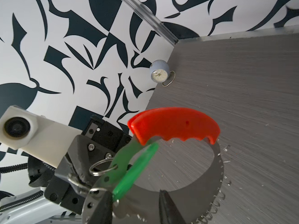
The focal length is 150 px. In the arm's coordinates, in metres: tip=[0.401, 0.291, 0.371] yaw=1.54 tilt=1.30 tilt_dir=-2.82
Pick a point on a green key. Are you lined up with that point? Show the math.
Green key: pixel (134, 168)
Where the gripper would land, going straight down: (289, 221)
Error right in the picture ≈ -0.006 m
Error up in the picture ≈ 0.019 m
Picture right, in the arm's axes = (cos(yaw), sin(yaw)) = (cos(1.54), sin(1.54)) = (0.031, 1.000)
Picture up, in the arm's axes = (-sin(yaw), cos(yaw)) = (-1.000, 0.031)
Move = error right × picture right + error up × picture up = -0.006 × (0.031, 1.000) + 0.019 × (-1.000, 0.031) = (-0.019, -0.005) m
Target = tip + move = (0.401, 0.291) + (-0.019, -0.005) = (0.382, 0.286) m
Length of the move = √((-0.019)² + (-0.005)²) = 0.01965 m
Lined up (within 0.02 m)? 0.01965 < 0.02, so yes
